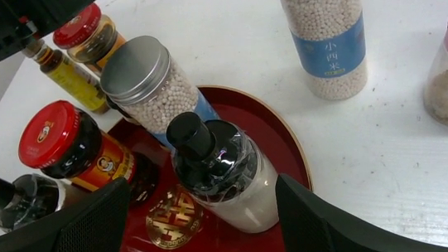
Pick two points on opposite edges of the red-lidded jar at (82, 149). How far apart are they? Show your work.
Actual size ≈ 14.4 cm
Edge pixels: (27, 124), (156, 184)
Apparent size = √((156 − 27)² + (184 − 124)²) = 142 px
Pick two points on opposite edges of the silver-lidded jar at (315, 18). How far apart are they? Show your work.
Actual size ≈ 5.6 cm
Edge pixels: (288, 21), (361, 14)
Apparent size = √((361 − 288)² + (21 − 14)²) = 73 px
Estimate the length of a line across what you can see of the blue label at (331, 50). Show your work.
Actual size ≈ 5.4 cm
Edge pixels: (301, 59), (364, 41)
Apparent size = √((364 − 301)² + (59 − 41)²) = 66 px
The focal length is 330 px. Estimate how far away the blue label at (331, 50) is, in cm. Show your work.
Distance from the camera = focal length × actual size ÷ apparent size = 330 × 5.4 ÷ 66 = 27.0 cm
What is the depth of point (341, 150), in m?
0.304
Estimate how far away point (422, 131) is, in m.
0.280
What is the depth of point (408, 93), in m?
0.301
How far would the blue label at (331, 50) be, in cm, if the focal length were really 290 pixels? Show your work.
Distance from the camera = focal length × actual size ÷ apparent size = 290 × 5.4 ÷ 66 = 23.7 cm
